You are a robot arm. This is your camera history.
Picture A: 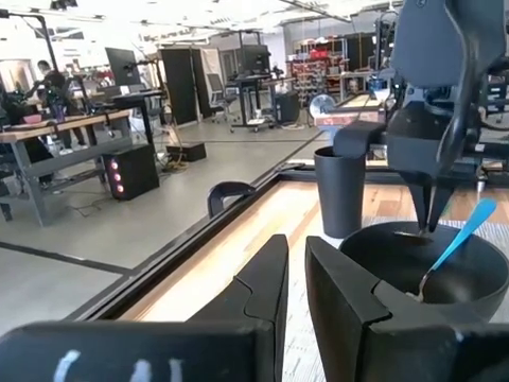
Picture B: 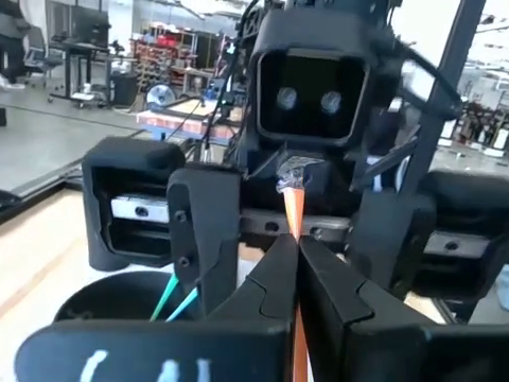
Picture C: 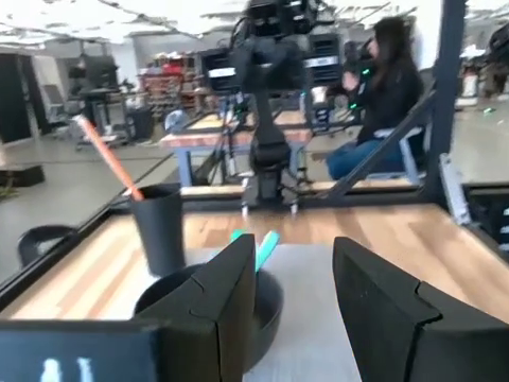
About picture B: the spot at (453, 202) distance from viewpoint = 15 cm
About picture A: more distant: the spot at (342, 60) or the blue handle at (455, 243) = the spot at (342, 60)
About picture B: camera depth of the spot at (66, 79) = 481 cm
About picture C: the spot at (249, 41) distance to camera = 45 cm
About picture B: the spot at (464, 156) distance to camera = 421 cm
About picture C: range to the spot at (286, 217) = 75 cm
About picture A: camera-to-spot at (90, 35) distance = 471 cm
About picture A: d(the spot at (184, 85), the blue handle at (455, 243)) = 473 cm
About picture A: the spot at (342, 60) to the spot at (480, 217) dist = 523 cm
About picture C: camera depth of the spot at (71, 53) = 487 cm
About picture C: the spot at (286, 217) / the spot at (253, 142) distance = 18 cm
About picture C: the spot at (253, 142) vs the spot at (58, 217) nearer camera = the spot at (253, 142)
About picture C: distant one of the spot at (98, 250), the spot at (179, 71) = the spot at (179, 71)
